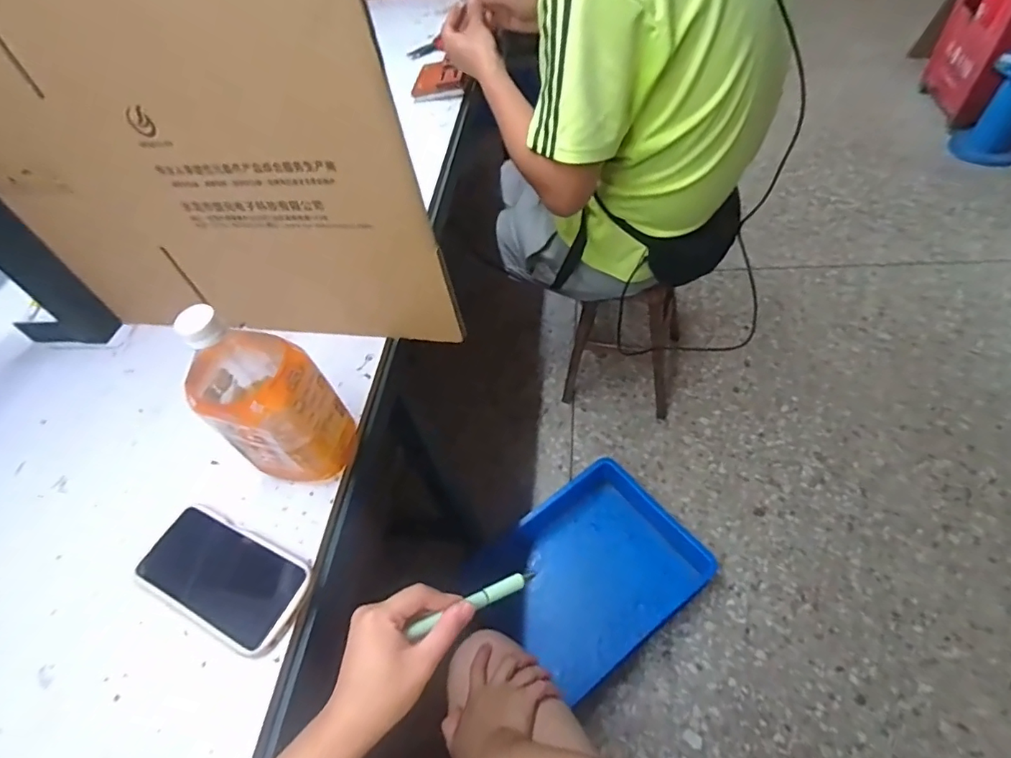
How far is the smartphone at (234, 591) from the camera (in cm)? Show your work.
Opposite edges: (163, 533), (291, 623)
Real span parallel to the image plane ≈ 13.6 cm
Span in the image = √((291 − 163)² + (623 − 533)²) = 156 px
Focal length ≈ 520 px
Depth = focal length × real span / span in the image = 520 × 13.6 / 156 = 45.3 cm
